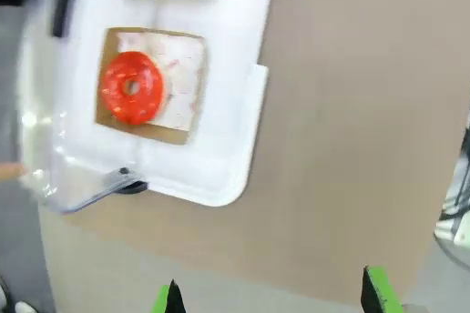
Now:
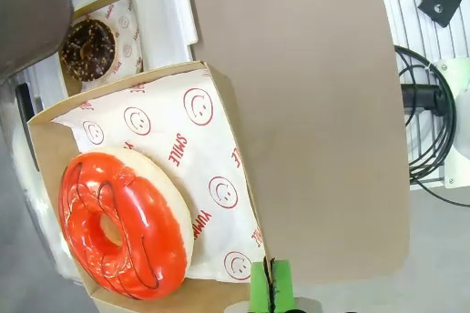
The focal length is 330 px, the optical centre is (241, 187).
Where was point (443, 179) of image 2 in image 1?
[454, 233]
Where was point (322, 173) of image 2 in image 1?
[357, 178]
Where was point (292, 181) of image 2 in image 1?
[322, 174]
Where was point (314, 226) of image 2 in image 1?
[324, 231]
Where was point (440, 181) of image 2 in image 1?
[451, 234]
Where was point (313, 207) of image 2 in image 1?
[332, 211]
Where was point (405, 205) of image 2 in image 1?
[424, 244]
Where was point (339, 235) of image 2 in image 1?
[345, 251]
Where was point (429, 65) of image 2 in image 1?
out of view
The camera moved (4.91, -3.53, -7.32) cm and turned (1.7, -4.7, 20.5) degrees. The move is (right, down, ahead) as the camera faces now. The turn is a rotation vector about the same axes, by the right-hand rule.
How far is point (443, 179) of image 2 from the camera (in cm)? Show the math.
In image 1: (454, 233)
Lens distortion: too large to triangulate
Depth by eye ~ 53.3 cm
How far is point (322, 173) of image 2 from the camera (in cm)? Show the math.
In image 1: (357, 178)
Lens distortion: too large to triangulate
Depth by eye ~ 44.9 cm
